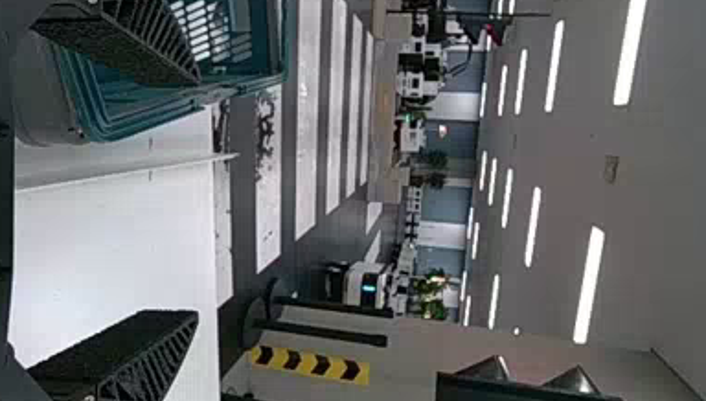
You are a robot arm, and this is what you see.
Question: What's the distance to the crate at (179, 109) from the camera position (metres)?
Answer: 0.28

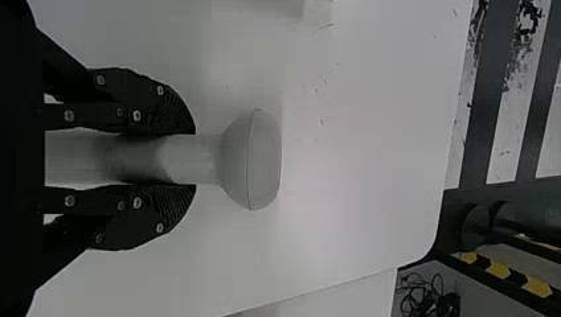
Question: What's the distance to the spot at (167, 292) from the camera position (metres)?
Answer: 0.23

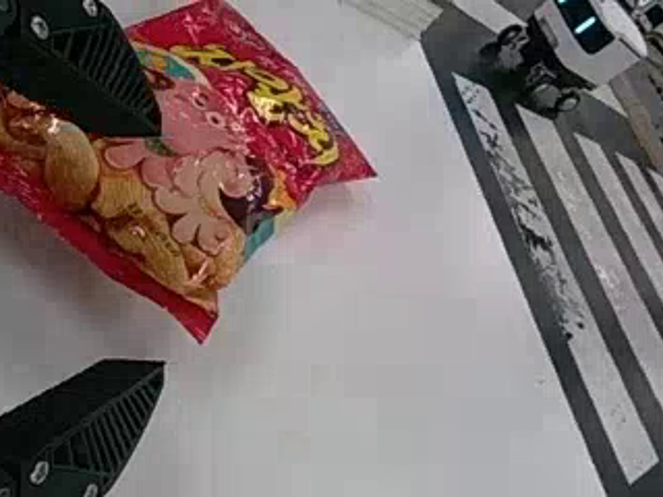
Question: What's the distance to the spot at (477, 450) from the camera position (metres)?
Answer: 0.33

